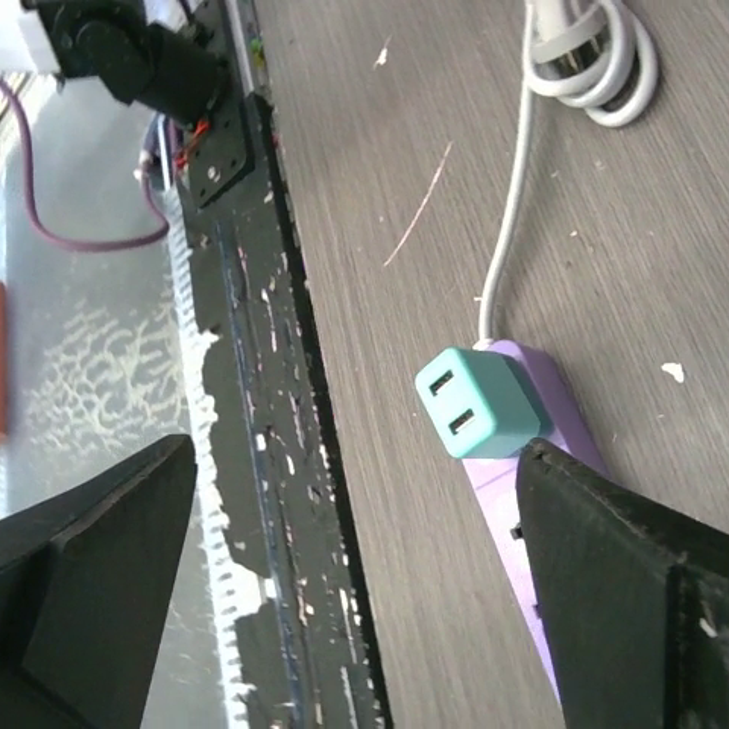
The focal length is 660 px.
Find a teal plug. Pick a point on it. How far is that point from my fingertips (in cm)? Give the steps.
Where the fingertips would meet: at (350, 452), depth: about 14.9 cm
Teal plug: at (486, 410), depth: about 24.2 cm
Forward = object depth - fingertip depth = 24.2 - 14.9 = 9.3 cm
Right of the fingertips: about 4.8 cm
Down from the fingertips: about -0.4 cm
Straight-line distance = sqrt(forward^2 + right^2 + down^2) = sqrt(9.3^2 + 4.8^2 + (-0.4)^2) = 10.5 cm
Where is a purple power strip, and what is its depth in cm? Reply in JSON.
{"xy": [491, 474], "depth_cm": 28.8}
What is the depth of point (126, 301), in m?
0.59
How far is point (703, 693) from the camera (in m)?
0.07
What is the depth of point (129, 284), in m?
0.59
